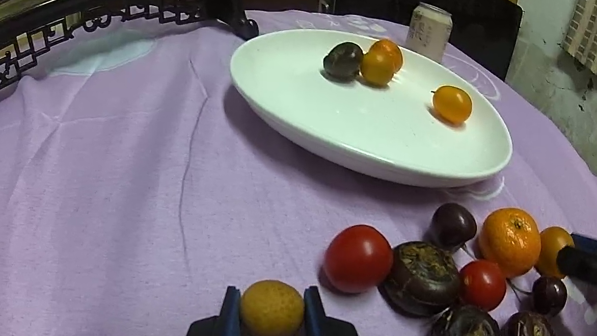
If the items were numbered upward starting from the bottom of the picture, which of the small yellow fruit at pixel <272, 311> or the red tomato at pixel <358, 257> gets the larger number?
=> The red tomato.
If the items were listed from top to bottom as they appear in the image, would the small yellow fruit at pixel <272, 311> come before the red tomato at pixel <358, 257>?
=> No.
